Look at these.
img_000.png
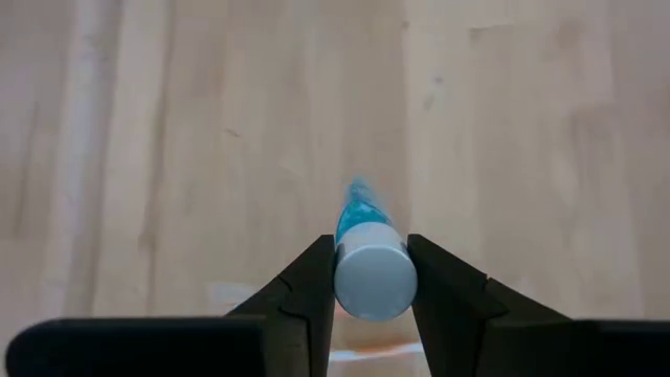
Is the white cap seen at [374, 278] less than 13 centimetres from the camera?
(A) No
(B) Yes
B
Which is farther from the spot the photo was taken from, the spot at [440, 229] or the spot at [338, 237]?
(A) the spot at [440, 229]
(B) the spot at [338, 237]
A
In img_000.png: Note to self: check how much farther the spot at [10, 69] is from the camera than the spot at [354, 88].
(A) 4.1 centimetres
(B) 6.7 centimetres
A
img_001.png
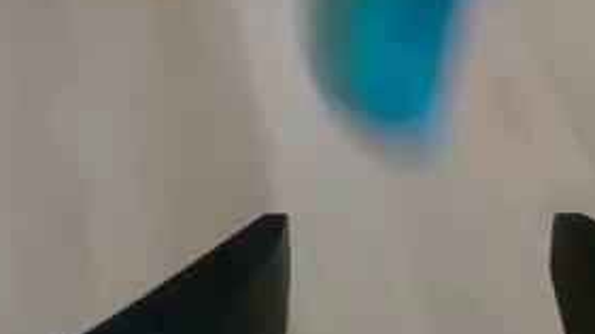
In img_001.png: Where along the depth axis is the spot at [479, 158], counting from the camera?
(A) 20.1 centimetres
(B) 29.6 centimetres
B
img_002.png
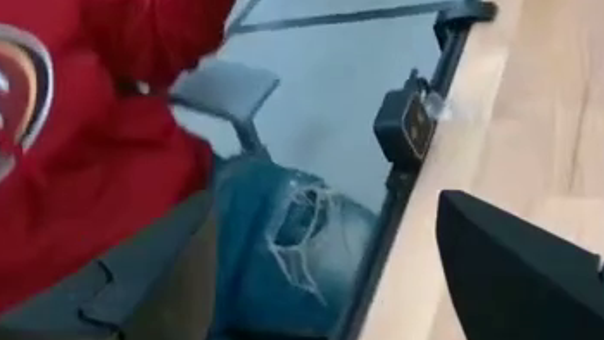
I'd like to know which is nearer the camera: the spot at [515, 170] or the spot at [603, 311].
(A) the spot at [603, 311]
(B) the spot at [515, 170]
A
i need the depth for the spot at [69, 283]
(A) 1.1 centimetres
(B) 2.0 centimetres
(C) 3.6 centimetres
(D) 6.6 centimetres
D
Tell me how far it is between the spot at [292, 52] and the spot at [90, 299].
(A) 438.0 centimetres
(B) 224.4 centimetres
B
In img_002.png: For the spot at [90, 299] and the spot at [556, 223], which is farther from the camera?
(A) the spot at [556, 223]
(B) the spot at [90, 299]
A
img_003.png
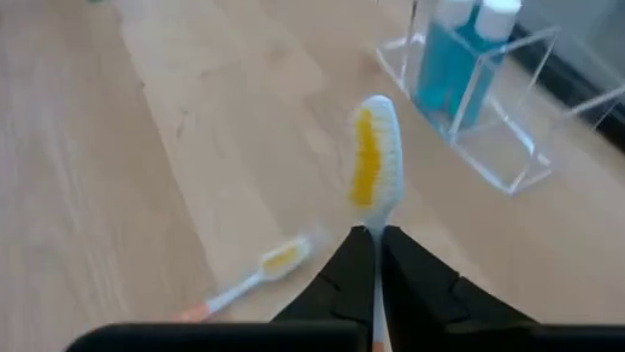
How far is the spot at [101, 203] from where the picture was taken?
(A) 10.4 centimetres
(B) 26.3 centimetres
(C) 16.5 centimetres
B
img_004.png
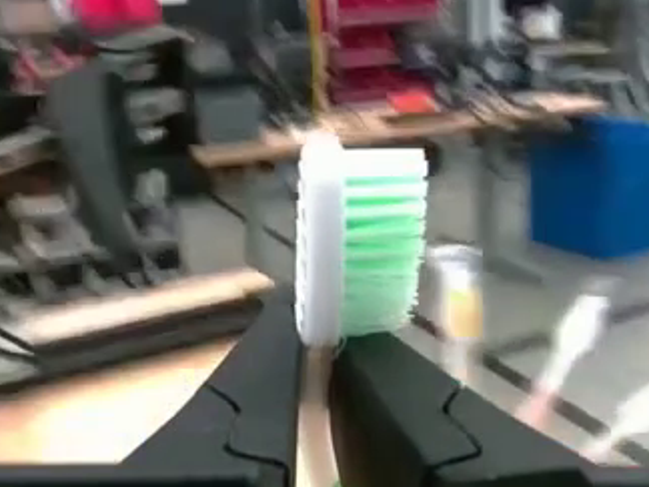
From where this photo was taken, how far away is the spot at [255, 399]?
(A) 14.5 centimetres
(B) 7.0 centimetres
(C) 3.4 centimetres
B
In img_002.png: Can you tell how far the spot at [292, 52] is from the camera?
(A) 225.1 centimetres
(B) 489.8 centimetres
A
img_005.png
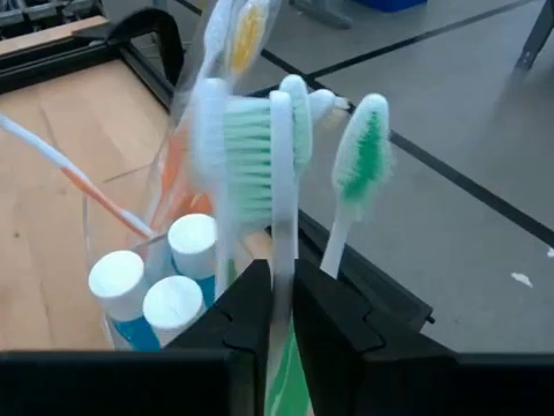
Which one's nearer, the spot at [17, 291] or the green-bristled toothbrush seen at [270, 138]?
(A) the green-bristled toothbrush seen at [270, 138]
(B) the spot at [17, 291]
A
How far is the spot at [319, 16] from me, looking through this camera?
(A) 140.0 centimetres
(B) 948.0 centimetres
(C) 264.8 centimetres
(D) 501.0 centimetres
C
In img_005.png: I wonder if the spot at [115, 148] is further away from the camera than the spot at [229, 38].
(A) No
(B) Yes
B
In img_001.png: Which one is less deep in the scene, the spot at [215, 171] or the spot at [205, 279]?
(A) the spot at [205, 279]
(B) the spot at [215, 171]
A
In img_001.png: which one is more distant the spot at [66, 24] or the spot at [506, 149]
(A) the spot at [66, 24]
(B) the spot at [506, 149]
A
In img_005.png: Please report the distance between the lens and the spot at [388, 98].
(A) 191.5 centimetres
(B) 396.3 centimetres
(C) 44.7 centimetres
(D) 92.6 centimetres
A
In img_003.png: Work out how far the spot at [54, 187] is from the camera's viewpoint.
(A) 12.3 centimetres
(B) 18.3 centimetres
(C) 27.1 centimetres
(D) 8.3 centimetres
C
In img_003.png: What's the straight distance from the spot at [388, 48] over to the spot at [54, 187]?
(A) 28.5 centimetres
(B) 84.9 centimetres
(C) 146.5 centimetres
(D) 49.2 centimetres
A
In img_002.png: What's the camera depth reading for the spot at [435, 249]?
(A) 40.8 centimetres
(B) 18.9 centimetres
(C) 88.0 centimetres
A
